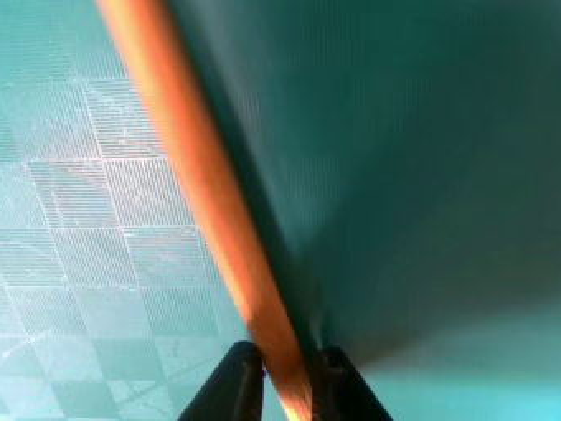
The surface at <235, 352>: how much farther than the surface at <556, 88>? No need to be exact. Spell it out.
two centimetres

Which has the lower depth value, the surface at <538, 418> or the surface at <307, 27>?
the surface at <307, 27>

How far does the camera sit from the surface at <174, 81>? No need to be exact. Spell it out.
seven centimetres

